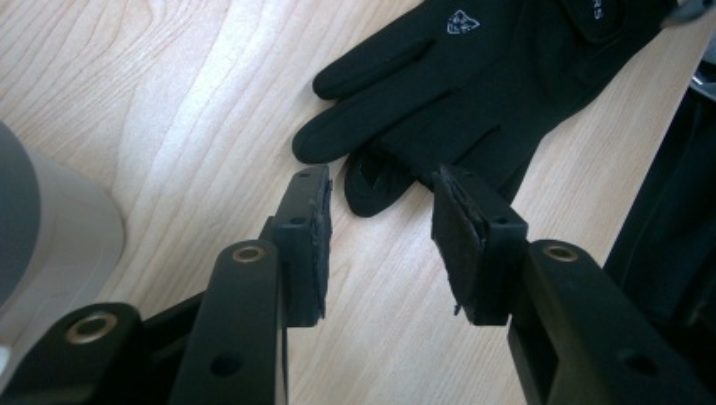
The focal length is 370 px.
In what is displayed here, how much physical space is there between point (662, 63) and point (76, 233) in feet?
1.078

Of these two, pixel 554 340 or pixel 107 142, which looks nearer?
pixel 554 340

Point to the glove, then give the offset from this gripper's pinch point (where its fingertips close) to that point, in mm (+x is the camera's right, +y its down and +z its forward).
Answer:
(473, 76), offset (52, -69, 84)

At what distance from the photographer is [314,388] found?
17.1 centimetres

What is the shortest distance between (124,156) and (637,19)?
11.72 inches

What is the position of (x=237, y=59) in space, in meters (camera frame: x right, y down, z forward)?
(-0.062, -0.073, 0.187)

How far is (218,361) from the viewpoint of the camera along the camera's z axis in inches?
2.04

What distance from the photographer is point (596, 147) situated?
21.8cm

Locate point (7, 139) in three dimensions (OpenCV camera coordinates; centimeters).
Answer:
(-8.6, -1.6, 8.9)

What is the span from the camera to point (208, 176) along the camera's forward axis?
0.176 meters

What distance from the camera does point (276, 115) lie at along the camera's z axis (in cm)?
18.6

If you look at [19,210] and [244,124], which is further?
[244,124]

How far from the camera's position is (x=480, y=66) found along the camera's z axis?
19.6cm

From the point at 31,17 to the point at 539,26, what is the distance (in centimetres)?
26.1

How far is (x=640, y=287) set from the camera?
9.41 inches

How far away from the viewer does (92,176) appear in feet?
0.548

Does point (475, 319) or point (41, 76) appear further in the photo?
point (41, 76)

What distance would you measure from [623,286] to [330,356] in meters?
0.204
